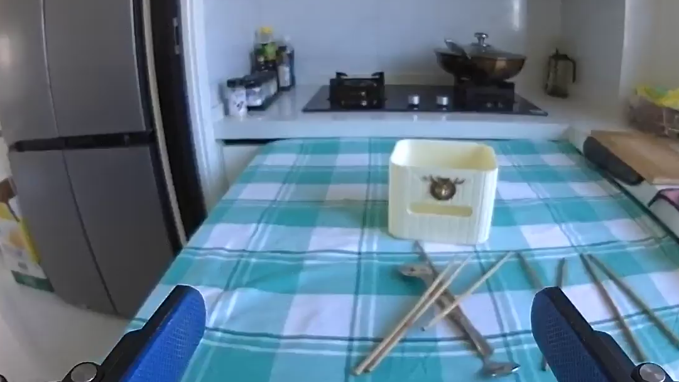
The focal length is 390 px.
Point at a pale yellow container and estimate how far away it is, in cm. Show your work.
Pixel: (441, 184)
Edge pixels: (388, 188), (494, 194)
Span in pixels = √((494 - 388)² + (194 - 188)²) = 106 px
Real span ≈ 15.8 cm
Distance = focal length · real span / span in pixels = 390 · 15.8 / 106 = 58.1 cm
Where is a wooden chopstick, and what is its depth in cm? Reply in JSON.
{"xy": [622, 286], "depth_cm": 45.7}
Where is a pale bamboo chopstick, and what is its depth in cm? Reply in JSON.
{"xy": [494, 269], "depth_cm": 51.5}
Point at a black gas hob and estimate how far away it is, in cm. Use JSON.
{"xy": [350, 93], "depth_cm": 123.9}
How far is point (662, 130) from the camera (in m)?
0.900
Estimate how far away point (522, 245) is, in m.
0.578
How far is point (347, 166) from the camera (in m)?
0.884
